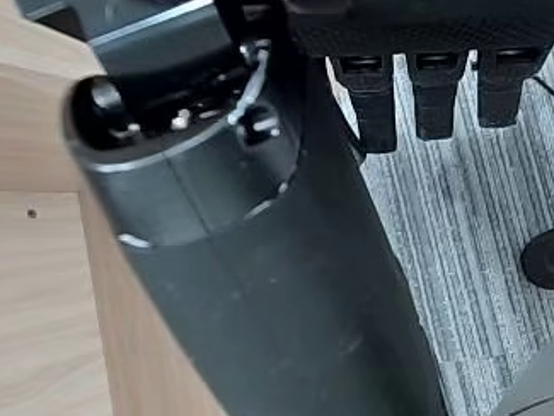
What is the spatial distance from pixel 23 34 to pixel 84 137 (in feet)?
1.069

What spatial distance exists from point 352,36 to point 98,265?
2.495ft

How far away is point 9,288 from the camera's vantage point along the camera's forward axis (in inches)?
26.96

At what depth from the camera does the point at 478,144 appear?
1.932ft

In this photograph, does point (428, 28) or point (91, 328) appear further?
point (91, 328)

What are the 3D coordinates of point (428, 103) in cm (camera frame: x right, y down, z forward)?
(3.9, -2.7, 12.9)

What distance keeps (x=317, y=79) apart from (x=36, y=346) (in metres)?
0.715

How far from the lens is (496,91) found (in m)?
0.115

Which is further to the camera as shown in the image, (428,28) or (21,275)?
(21,275)

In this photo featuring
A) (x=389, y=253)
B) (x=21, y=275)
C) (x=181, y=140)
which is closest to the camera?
(x=181, y=140)

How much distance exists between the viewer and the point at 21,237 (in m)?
0.710

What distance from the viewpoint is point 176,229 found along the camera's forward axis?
2.60 inches

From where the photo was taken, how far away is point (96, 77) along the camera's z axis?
2.76 inches

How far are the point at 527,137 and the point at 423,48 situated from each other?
55.8cm

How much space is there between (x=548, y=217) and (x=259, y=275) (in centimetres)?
57.2

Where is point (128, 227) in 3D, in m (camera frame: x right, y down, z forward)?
(-0.018, 0.002, 0.068)

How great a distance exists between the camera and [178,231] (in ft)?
0.217

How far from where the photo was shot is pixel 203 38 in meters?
0.062

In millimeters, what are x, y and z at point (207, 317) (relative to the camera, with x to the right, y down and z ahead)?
(-9, 15, 73)

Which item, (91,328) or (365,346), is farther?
(91,328)

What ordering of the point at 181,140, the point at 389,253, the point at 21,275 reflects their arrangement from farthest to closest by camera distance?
1. the point at 21,275
2. the point at 389,253
3. the point at 181,140

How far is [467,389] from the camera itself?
60.8 centimetres

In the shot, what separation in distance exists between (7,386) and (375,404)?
26.85 inches
